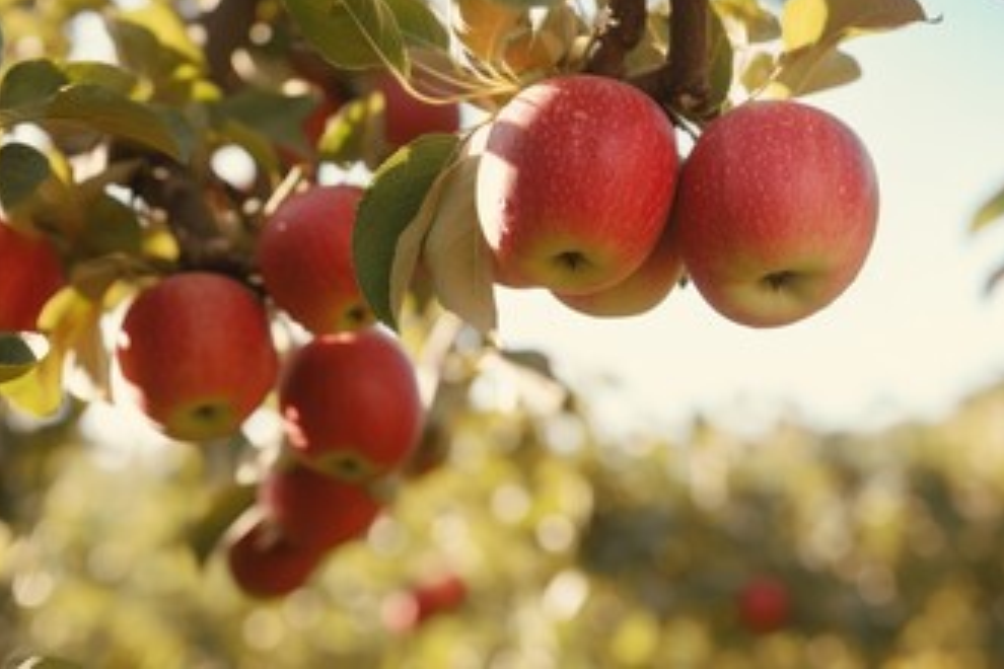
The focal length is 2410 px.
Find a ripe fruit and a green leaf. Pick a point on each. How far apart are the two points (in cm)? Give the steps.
Ripe fruit: at (774, 211), depth ~ 87.2 cm
Green leaf: at (397, 220), depth ~ 90.3 cm
Offset across the image ~ 13.8 cm
Depth offset = 90.3 - 87.2 = 3.1 cm
Total distance = sqrt(offset across the image**2 + depth offset**2) = sqrt(13.8**2 + 3.1**2) = 14.1 cm
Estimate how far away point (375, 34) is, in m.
0.909
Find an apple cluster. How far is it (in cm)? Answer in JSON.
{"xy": [311, 384], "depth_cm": 116.3}
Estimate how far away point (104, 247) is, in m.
1.110
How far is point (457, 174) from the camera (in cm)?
91.8
